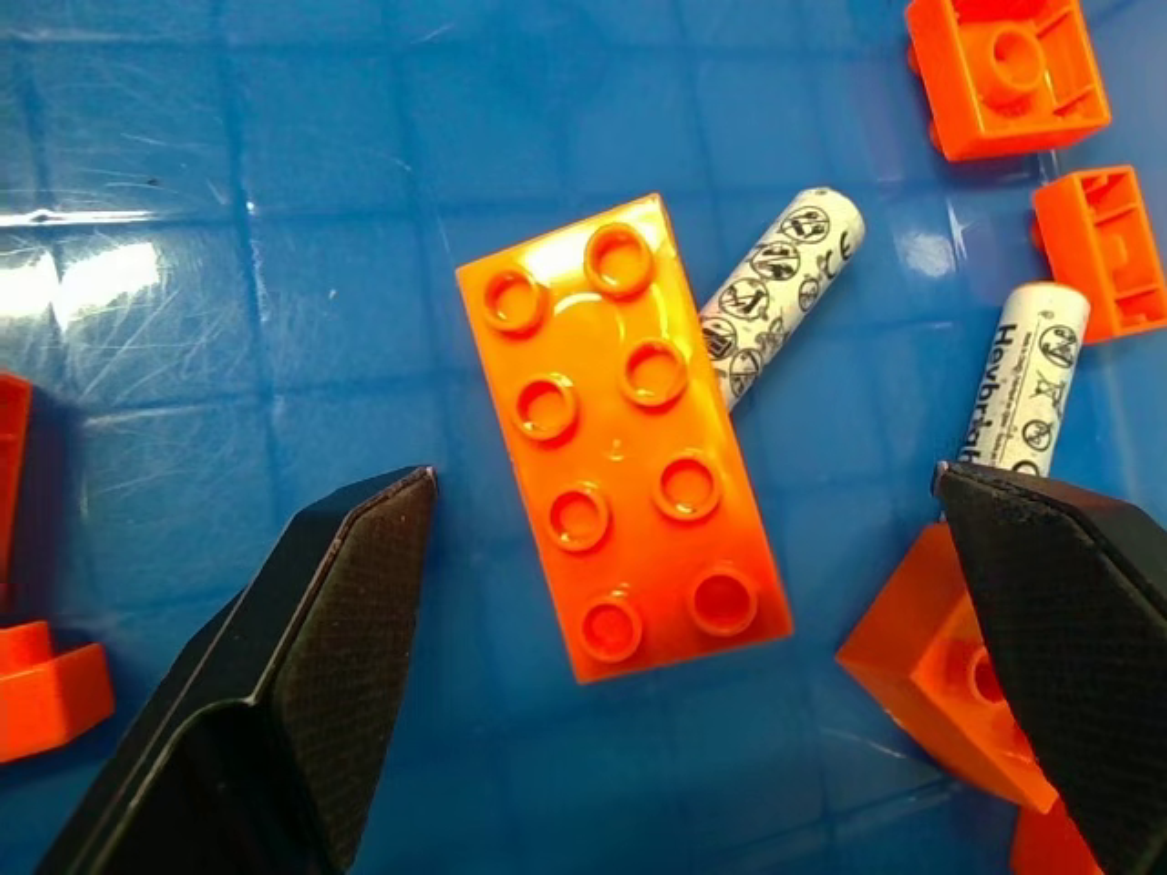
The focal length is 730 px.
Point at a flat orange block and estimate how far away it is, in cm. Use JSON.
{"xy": [624, 440], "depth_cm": 9.7}
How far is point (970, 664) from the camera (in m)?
0.102
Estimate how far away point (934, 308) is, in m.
0.139
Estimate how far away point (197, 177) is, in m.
0.106
